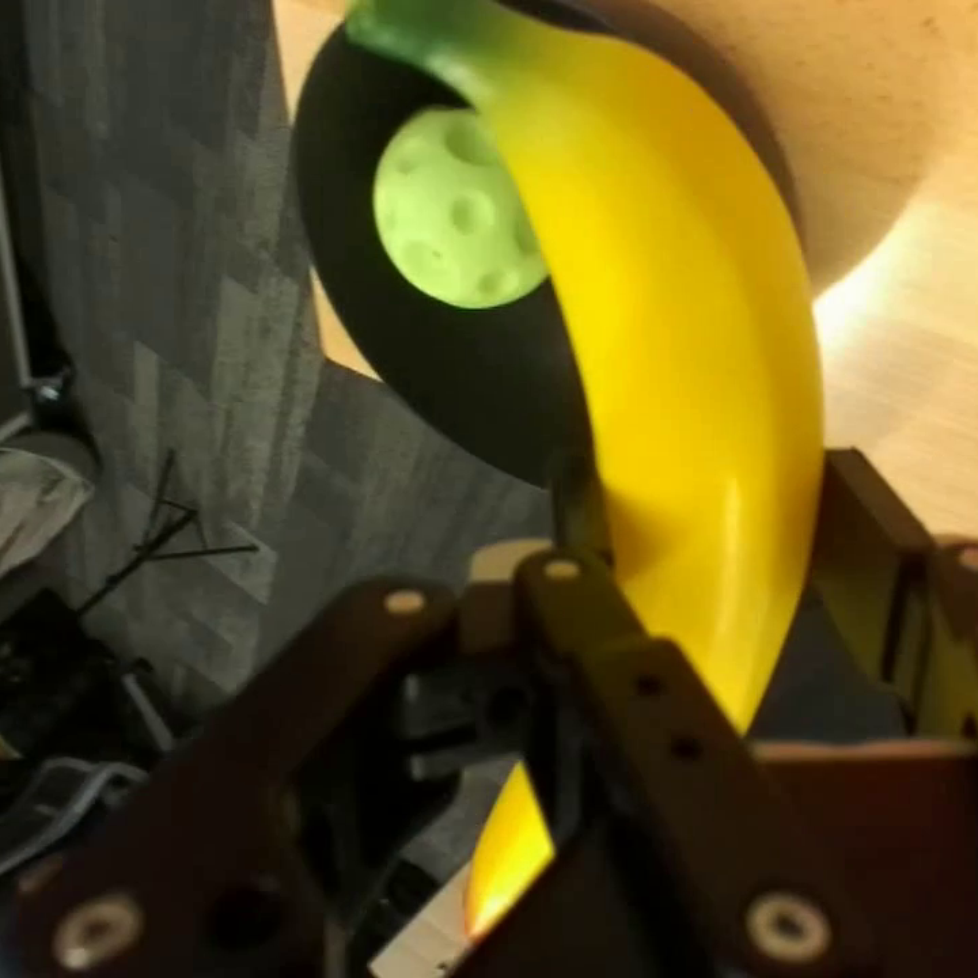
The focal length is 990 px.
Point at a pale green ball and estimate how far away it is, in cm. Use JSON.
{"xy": [454, 216], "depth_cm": 31.4}
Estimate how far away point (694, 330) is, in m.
0.144
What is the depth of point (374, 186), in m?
0.328
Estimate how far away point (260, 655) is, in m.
2.954
